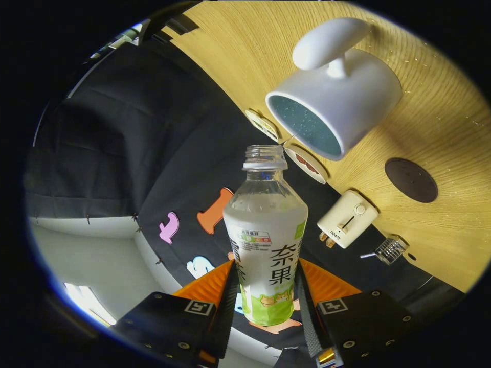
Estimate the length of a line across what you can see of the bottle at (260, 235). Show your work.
True span: about 4.8 cm
Endpoints: (228, 235), (303, 235)
Span in the image = 303 - 228 = 75 px
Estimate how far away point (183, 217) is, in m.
1.021
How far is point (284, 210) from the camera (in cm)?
9.5
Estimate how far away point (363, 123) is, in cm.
10.0
